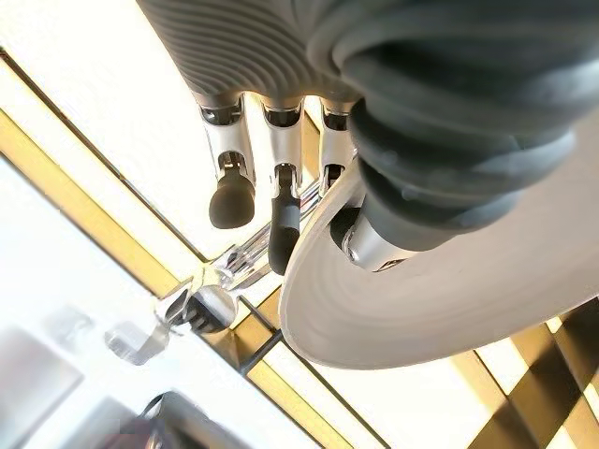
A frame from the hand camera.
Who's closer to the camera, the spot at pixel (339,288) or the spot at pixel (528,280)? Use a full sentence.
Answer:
From the camera's viewpoint, the closer of the spot at pixel (339,288) and the spot at pixel (528,280) is the spot at pixel (339,288).
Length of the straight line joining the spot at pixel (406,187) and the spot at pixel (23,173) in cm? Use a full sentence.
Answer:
Taking depth into account, the spot at pixel (406,187) and the spot at pixel (23,173) are 28.1 centimetres apart.
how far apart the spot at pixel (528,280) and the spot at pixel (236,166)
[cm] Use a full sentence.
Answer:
Measured in 3D, the distance from the spot at pixel (528,280) to the spot at pixel (236,166) is 20.3 centimetres.
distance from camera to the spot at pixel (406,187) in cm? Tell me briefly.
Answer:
The spot at pixel (406,187) sits 6.3 centimetres from the camera.
